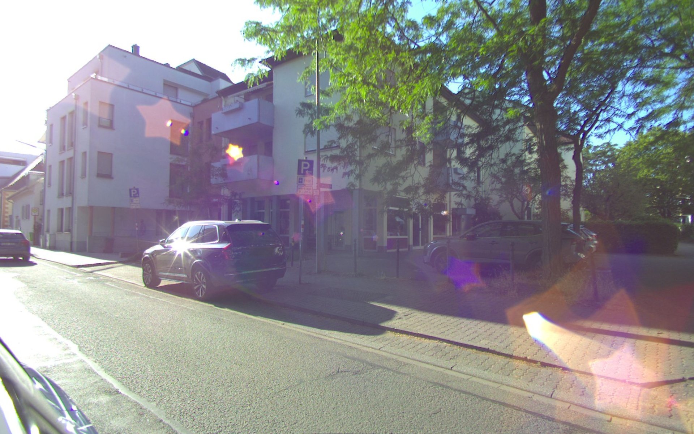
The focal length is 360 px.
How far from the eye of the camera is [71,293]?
28.1ft

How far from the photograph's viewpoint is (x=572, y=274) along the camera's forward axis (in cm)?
759

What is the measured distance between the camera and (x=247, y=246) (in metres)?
7.91

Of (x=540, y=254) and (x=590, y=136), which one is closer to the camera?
(x=540, y=254)

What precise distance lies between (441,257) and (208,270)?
652 centimetres

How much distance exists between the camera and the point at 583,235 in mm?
9484

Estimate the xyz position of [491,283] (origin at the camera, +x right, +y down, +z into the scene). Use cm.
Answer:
(379, 168, 916)

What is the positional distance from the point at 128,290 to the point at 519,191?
23191mm

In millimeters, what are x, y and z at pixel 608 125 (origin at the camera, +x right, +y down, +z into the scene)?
(11099, -3636, 14969)

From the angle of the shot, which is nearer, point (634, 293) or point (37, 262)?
point (634, 293)

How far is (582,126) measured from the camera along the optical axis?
42.4 ft

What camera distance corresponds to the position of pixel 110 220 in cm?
2333

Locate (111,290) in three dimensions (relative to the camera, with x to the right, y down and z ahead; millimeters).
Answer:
(-5978, 1877, 9355)

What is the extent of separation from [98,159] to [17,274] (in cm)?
1105

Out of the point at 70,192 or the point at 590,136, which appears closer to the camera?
the point at 590,136

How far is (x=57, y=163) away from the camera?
25.0 meters

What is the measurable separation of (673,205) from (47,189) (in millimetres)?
63050

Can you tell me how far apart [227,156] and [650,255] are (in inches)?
897

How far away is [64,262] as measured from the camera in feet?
58.5

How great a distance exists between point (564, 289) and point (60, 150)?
30113 millimetres

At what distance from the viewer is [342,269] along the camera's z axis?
1204 cm

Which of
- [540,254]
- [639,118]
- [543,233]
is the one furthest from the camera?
[639,118]

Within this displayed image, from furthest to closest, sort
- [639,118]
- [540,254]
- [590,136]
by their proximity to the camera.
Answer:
[639,118] > [590,136] > [540,254]
